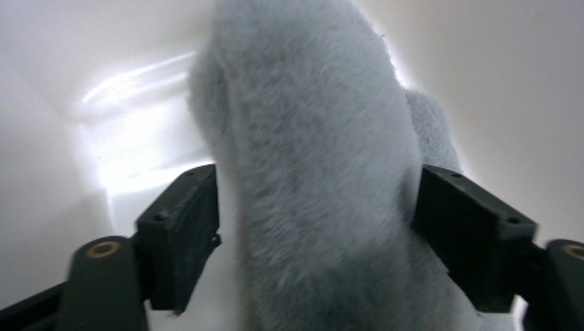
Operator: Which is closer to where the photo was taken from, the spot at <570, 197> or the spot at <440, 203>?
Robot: the spot at <440, 203>
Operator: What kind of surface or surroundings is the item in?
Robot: a smooth white container
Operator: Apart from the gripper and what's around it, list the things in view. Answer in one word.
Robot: Fabric
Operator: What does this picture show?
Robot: A soft, fuzzy grey fabric item sits between the black jaws of a gripper, inside a smooth white container.
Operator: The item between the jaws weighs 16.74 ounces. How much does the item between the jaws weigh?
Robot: 16.74 ounces
